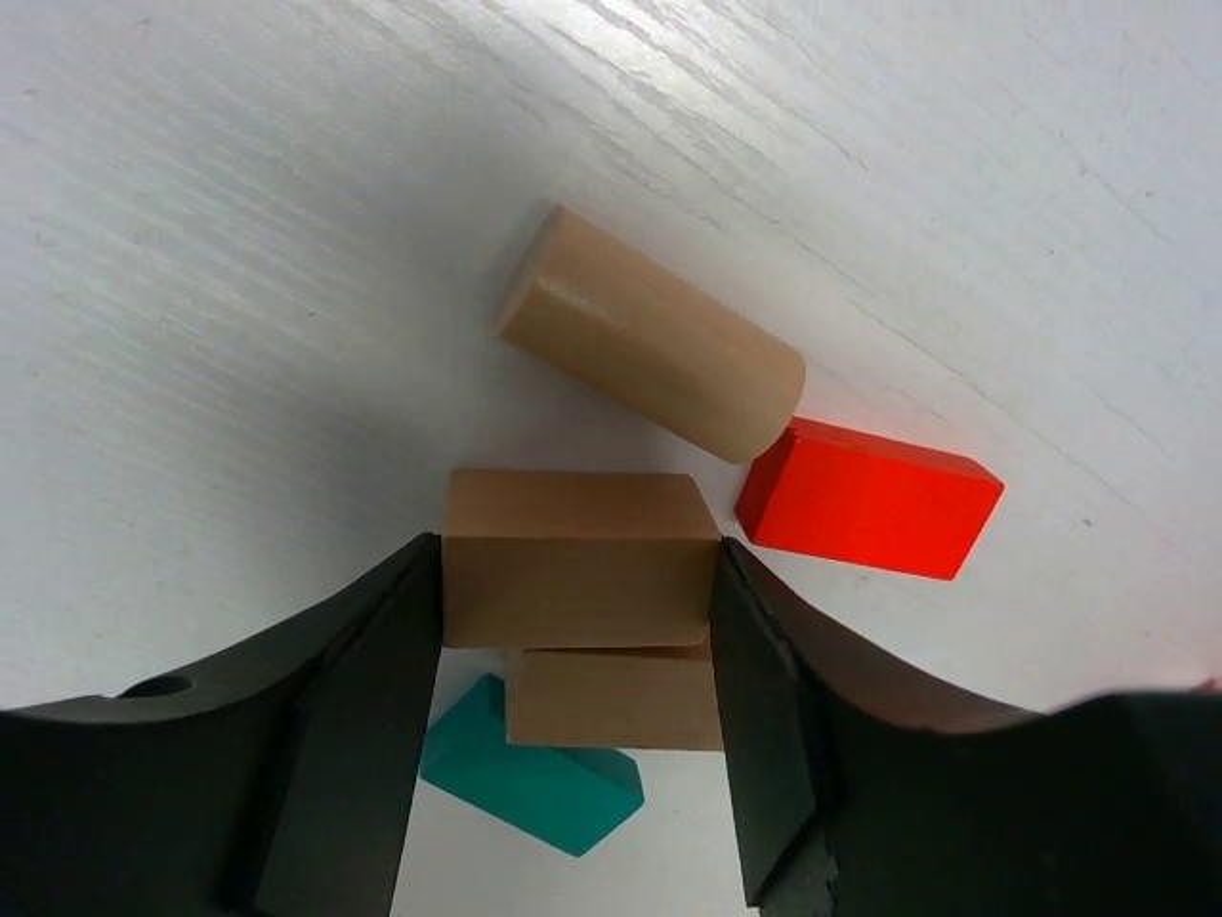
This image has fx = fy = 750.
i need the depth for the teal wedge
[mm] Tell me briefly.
The teal wedge sits about 171 millimetres away.
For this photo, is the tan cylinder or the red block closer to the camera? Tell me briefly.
Going with the tan cylinder.
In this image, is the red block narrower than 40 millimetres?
Yes
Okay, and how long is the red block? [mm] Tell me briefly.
52 millimetres or so.
